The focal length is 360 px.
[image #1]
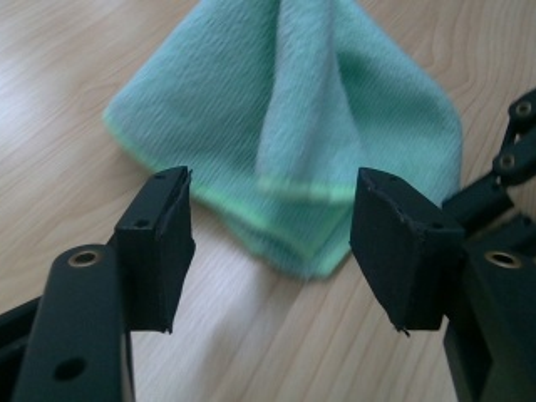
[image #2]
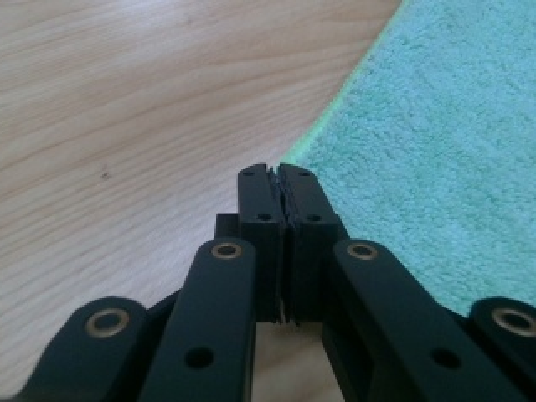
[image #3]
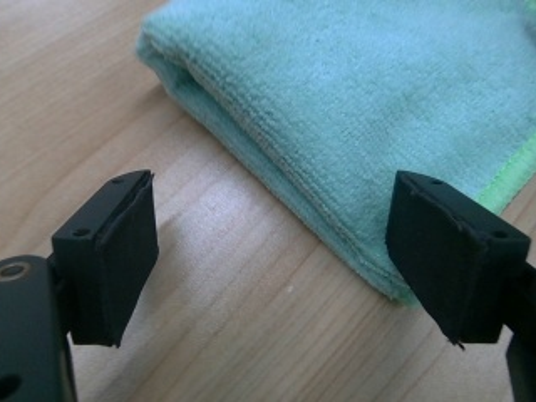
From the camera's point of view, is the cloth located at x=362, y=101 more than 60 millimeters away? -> Yes.
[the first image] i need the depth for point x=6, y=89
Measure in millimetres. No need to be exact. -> ~216 millimeters.
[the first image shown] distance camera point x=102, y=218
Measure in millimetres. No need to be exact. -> ~172 millimeters.
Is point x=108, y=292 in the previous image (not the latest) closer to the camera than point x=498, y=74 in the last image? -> Yes.
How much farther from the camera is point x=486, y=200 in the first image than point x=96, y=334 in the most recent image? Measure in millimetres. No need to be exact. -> 81 millimeters.
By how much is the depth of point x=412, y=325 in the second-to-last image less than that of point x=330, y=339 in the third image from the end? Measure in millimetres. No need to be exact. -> 90 millimeters.
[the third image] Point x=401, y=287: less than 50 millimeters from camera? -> No.
